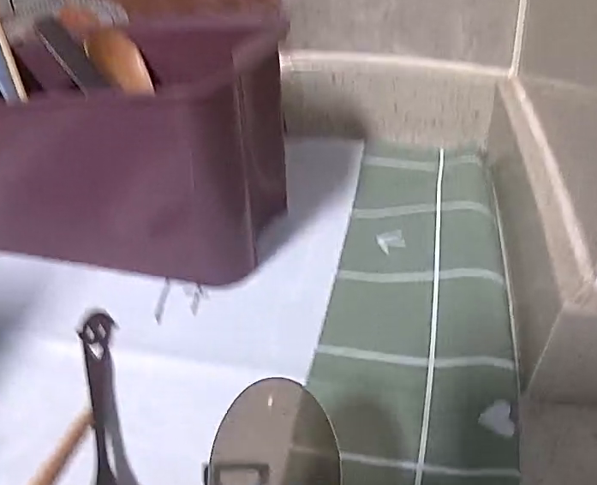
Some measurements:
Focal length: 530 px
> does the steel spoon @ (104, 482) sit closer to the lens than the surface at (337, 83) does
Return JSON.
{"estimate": true}
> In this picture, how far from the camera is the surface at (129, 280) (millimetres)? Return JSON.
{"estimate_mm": 258}
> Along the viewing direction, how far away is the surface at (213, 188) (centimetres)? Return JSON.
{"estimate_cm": 21.3}
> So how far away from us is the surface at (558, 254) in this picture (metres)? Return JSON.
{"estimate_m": 0.183}
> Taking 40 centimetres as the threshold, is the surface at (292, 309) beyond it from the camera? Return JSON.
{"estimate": false}
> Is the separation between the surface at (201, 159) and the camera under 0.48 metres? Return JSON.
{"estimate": true}
